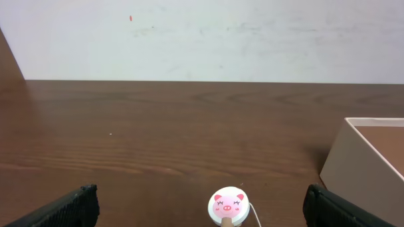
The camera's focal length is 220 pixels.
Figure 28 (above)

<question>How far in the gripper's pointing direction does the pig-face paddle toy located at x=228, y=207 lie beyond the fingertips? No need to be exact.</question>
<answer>4in or so.</answer>
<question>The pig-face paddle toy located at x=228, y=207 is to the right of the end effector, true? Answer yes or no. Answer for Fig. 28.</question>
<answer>yes</answer>
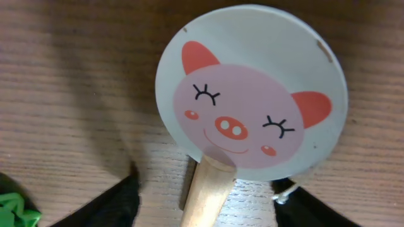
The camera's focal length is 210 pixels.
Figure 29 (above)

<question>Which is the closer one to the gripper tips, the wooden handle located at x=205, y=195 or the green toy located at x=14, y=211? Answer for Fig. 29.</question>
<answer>The wooden handle is the closer one.</answer>
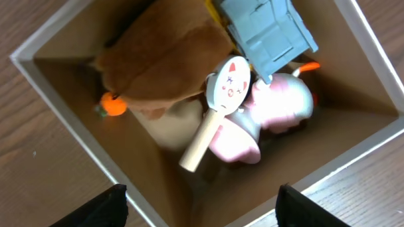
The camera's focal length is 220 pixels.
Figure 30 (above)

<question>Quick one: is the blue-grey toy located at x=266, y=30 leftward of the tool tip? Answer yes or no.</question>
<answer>no</answer>
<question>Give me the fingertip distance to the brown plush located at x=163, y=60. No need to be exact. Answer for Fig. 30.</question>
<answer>About 4in from the brown plush located at x=163, y=60.</answer>
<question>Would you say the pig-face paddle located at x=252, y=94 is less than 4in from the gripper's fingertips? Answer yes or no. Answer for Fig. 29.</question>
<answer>yes</answer>
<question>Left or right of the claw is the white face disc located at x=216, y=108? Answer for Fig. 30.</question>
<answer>Right.</answer>
